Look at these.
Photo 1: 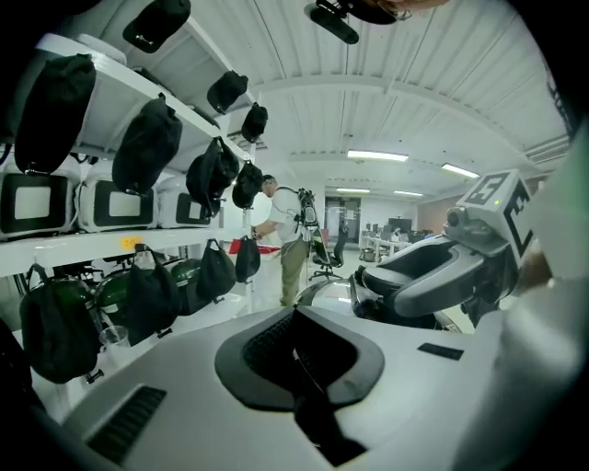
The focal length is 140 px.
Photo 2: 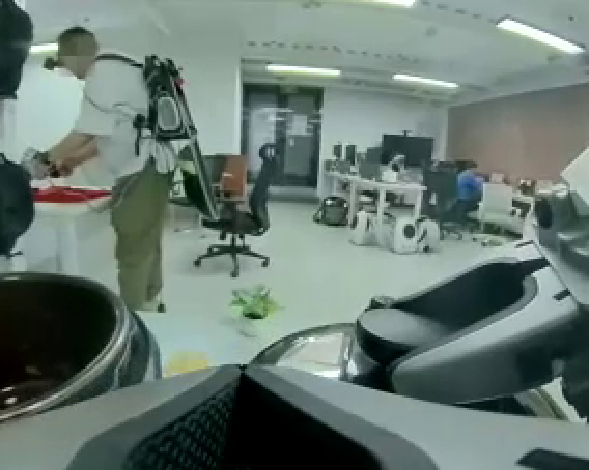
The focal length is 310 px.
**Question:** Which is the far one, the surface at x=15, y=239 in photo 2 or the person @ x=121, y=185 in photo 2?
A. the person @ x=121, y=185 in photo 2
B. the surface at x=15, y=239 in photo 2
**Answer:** A. the person @ x=121, y=185 in photo 2

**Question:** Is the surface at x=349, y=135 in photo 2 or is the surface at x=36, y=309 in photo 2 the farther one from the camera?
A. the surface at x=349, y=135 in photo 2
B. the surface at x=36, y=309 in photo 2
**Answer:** A. the surface at x=349, y=135 in photo 2

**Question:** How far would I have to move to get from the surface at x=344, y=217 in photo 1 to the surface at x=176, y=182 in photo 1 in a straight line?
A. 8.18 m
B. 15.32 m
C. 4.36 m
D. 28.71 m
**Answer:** C. 4.36 m

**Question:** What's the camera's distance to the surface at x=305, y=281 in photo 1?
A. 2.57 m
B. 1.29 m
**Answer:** A. 2.57 m

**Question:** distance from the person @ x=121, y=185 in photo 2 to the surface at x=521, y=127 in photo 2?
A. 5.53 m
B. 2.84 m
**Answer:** A. 5.53 m

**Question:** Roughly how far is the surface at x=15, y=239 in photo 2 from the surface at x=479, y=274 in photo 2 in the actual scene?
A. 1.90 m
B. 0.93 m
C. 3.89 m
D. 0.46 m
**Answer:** B. 0.93 m

